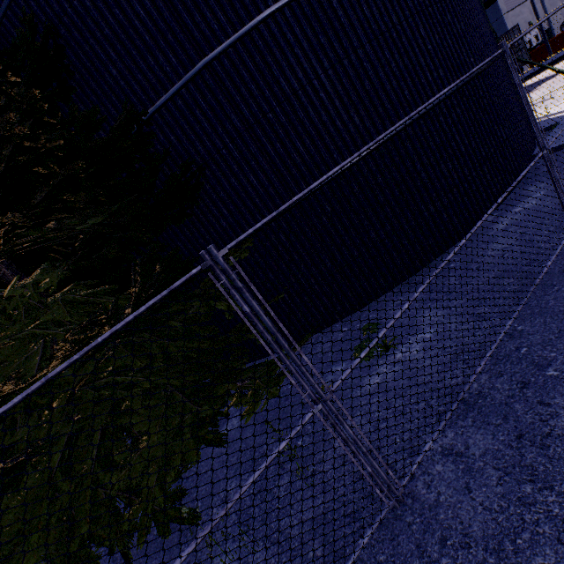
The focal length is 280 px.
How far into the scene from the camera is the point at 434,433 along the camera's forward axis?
3.15 metres

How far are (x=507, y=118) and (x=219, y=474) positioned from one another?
10592mm

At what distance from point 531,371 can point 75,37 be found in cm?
920

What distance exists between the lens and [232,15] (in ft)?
17.1

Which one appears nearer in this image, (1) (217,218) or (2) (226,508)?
(2) (226,508)

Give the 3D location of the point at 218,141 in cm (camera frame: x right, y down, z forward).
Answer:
(-130, -289, 580)

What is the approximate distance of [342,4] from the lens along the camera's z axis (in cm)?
545

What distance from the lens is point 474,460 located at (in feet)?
9.21

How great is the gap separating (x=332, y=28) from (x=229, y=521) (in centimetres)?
858

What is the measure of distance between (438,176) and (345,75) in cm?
295

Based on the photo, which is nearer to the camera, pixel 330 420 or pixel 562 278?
pixel 330 420

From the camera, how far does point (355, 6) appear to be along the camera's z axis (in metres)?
5.52

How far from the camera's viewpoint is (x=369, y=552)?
8.83ft

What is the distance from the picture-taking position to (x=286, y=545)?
3191 mm

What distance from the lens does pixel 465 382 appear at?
3.57 meters

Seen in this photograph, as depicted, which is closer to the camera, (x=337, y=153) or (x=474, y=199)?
(x=337, y=153)

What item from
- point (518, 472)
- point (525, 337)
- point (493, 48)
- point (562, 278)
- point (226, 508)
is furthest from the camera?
point (493, 48)

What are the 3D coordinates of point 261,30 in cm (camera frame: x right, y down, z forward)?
(-39, -473, 530)

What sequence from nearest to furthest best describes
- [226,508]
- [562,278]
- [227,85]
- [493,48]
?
[226,508] → [562,278] → [227,85] → [493,48]

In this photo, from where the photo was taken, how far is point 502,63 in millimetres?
8172

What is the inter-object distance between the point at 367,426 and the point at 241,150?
5479mm

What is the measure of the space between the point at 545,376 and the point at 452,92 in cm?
627

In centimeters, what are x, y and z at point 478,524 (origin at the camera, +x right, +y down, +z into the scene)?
(167, 207, 240)
